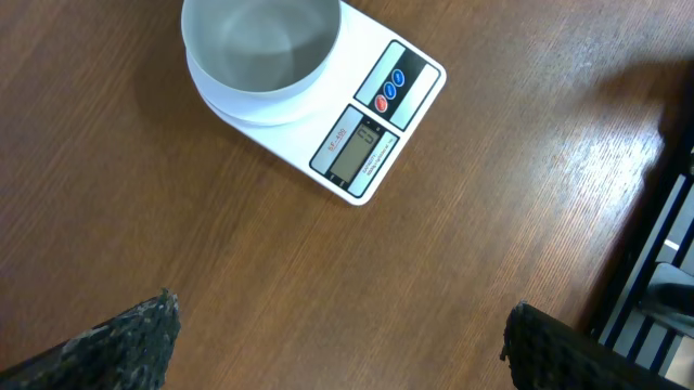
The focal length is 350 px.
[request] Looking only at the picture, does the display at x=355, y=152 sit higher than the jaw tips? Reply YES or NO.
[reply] YES.
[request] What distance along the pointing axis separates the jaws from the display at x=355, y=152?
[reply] Approx. 0.229 meters.
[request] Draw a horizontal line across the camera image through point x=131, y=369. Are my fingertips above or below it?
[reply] Above.
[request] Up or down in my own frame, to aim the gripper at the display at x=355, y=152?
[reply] Down.
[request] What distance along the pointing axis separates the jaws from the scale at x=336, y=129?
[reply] Approx. 0.237 meters.
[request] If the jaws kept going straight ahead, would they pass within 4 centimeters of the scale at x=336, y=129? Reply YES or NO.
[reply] YES.
